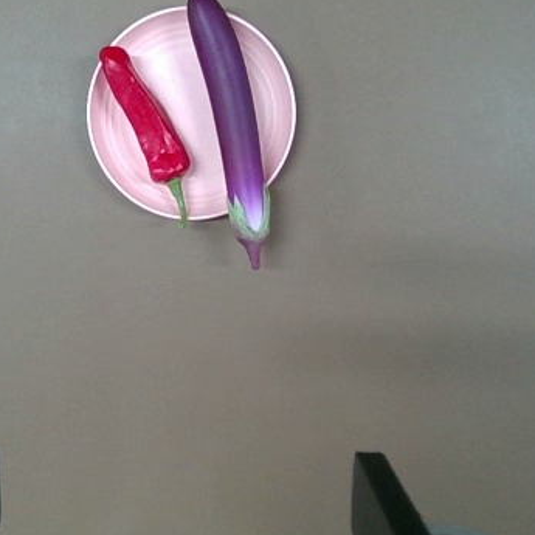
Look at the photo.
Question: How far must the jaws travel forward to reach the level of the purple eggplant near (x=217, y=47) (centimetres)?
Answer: 38.4 cm

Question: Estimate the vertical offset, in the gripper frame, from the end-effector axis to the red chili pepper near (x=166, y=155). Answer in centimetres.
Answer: Up by 12.3 cm

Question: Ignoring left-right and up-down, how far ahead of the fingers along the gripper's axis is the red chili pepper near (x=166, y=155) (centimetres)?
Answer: 40.7 cm

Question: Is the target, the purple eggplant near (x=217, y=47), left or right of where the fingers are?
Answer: Right

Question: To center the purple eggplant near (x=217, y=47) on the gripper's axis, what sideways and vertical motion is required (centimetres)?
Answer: Right by 1.3 cm; up by 21.6 cm

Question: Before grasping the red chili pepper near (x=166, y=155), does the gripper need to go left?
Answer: Yes

